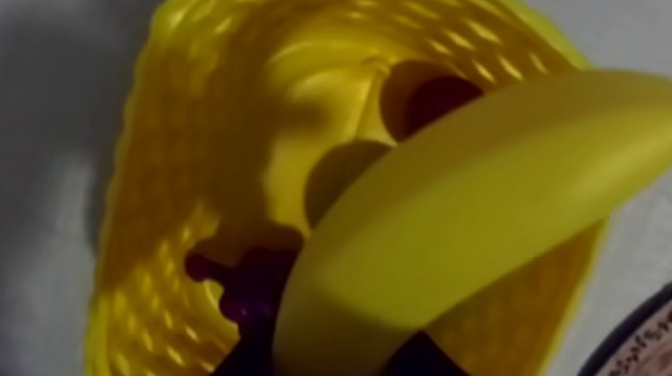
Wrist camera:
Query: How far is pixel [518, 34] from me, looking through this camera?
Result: 173 mm
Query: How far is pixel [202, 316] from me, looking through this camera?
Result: 227 mm
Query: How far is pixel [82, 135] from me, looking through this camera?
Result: 249 mm
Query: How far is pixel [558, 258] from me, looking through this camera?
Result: 184 mm
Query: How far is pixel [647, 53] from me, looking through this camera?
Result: 272 mm
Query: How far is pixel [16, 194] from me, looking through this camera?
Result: 253 mm
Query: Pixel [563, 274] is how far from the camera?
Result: 181 mm
